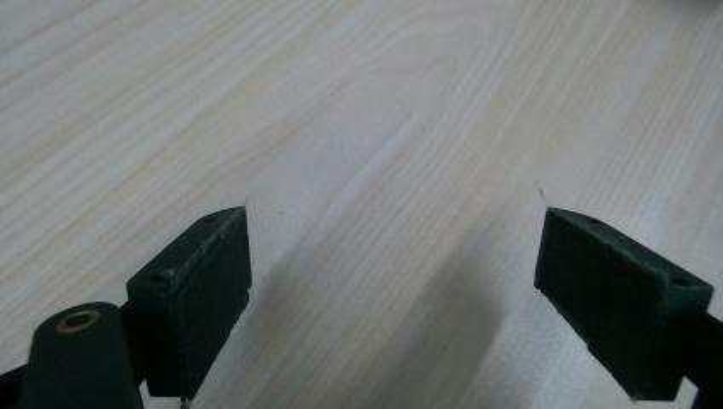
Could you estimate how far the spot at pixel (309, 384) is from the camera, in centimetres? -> 10.3 cm
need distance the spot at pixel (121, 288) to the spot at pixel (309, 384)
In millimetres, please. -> 63 mm
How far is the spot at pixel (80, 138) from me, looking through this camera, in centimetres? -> 13.1 cm
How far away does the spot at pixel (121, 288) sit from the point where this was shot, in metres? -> 0.111 m
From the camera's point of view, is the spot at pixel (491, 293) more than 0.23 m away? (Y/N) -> N
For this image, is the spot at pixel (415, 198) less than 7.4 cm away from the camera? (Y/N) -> N
